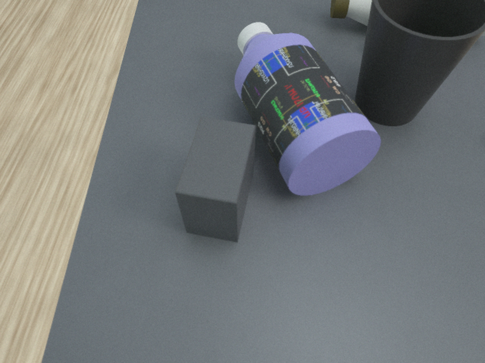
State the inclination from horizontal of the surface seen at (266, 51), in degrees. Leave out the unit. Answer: 24
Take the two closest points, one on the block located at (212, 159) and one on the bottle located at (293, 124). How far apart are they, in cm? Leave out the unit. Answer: 0.9
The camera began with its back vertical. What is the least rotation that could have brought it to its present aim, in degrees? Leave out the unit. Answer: 58
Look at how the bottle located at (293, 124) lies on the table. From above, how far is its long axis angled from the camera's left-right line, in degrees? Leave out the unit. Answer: 68
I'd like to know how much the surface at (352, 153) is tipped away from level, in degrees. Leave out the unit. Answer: 90
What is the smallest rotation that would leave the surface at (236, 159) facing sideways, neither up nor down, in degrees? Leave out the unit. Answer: 90
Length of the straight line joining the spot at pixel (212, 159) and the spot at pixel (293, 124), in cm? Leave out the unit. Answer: 5.7
